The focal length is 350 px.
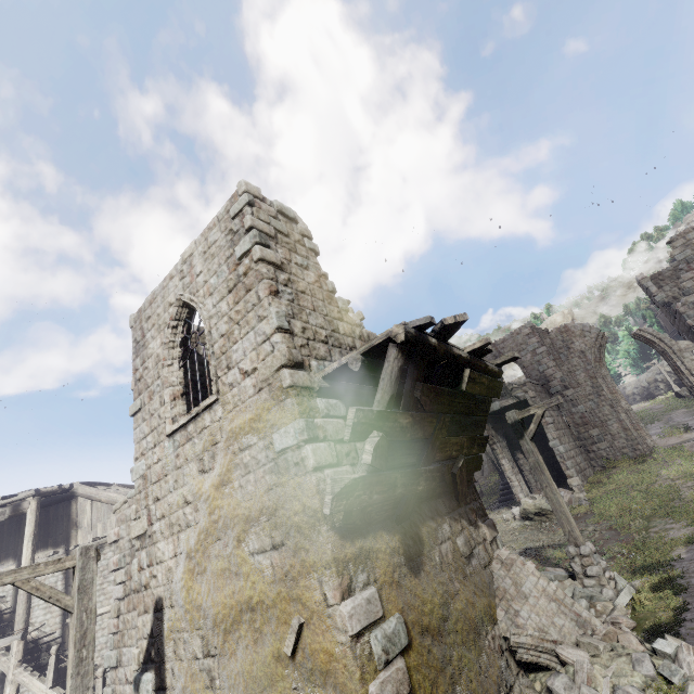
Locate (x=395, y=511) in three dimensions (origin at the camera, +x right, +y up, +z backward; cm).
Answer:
(84, -288, -607)

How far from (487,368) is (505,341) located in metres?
20.8

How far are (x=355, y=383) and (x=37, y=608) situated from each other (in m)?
20.2

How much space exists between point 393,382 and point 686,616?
7116 mm

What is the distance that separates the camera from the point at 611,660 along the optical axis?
590 cm

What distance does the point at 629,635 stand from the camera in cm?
620

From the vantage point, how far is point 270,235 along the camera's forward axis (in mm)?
7652

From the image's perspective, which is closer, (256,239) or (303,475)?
(303,475)

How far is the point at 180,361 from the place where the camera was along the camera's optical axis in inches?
345

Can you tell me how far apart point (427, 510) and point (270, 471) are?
337cm

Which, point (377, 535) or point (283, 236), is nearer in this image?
point (377, 535)

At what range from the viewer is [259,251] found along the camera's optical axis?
23.0 feet

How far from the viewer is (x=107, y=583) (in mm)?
16000

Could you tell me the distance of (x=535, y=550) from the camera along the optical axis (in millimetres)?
13266

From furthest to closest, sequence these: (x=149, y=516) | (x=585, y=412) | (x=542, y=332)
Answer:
(x=542, y=332)
(x=585, y=412)
(x=149, y=516)

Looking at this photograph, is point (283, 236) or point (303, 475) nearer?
point (303, 475)

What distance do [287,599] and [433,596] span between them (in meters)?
2.49

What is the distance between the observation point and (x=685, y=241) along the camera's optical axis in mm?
21062

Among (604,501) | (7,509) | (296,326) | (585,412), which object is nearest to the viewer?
(296,326)

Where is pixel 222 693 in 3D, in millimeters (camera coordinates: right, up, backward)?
(-1947, -5433, -5441)

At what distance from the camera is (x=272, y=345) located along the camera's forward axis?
622cm

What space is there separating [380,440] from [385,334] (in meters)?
1.68

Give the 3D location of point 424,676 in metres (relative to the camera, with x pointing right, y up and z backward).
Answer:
(1.08, -4.58, -4.83)
